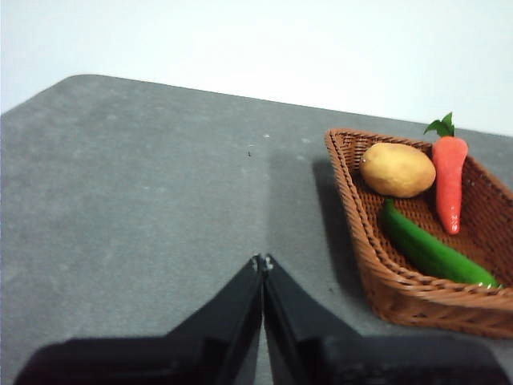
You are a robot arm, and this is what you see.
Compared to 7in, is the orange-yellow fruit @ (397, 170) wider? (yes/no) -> no
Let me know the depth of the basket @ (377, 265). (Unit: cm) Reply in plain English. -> The basket @ (377, 265) sits 24.9cm from the camera.
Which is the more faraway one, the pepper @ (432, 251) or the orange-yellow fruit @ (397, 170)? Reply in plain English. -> Of the pepper @ (432, 251) and the orange-yellow fruit @ (397, 170), the one sitting further away is the orange-yellow fruit.
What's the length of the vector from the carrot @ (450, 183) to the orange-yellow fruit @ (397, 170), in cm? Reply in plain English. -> As the crow flies, the carrot @ (450, 183) to the orange-yellow fruit @ (397, 170) is 6.5cm.
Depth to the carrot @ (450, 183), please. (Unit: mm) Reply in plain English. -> The z-distance from the camera to the carrot @ (450, 183) is 413mm.
